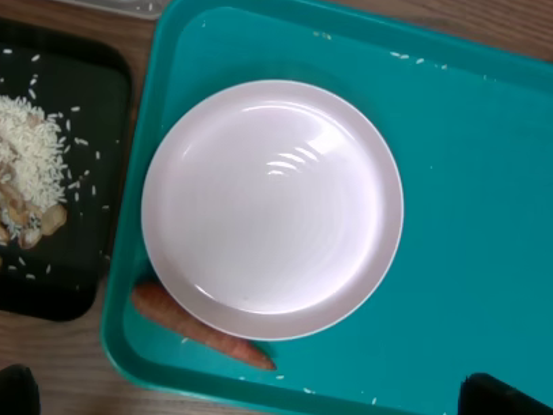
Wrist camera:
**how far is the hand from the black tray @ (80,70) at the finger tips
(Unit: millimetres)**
The gap is 285 mm.

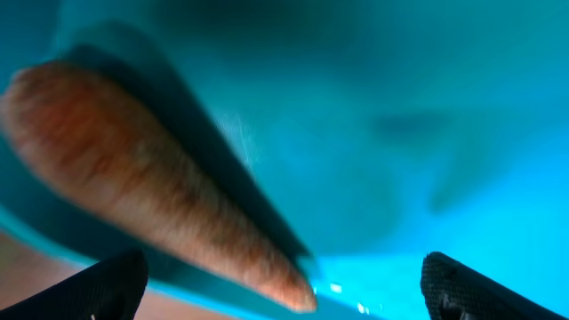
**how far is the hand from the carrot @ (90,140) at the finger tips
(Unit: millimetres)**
The gap is 65 mm.

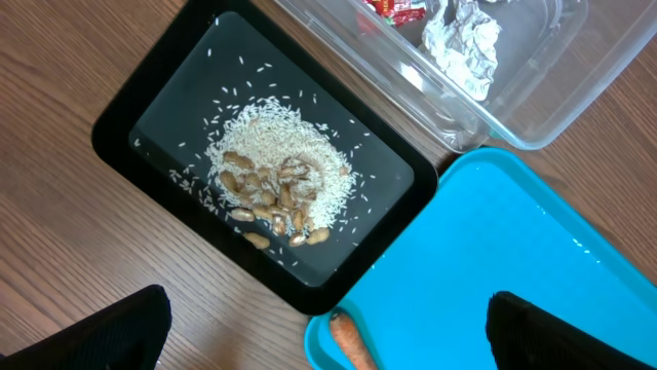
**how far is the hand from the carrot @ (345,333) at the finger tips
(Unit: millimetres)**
The gap is 284 mm.

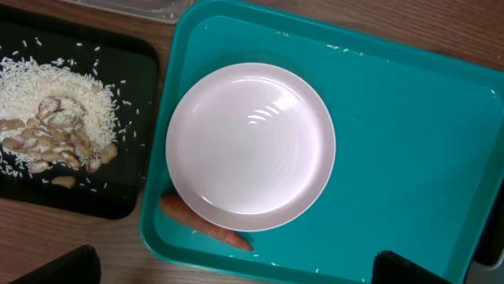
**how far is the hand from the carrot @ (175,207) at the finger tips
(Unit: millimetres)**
The gap is 236 mm.

